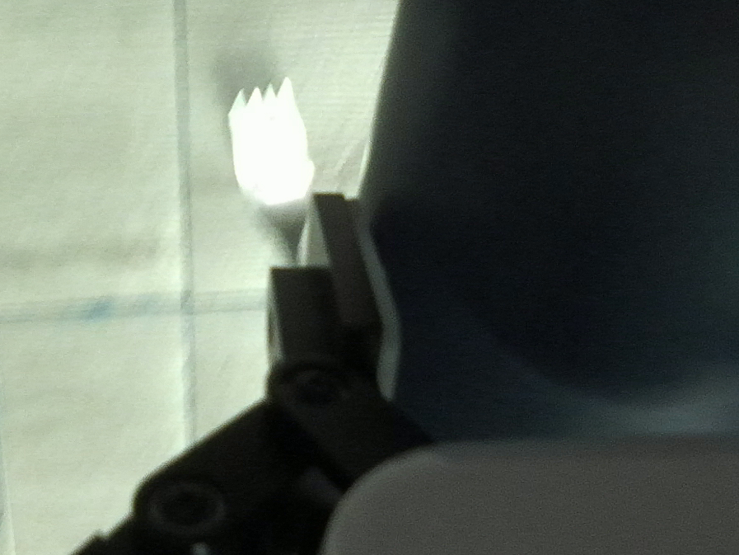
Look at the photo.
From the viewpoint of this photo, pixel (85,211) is 13.3 inches away.
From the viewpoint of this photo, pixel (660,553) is 3.0 inches away.
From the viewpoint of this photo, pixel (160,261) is 14.1 inches away.
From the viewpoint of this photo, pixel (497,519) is 3.1 inches away.
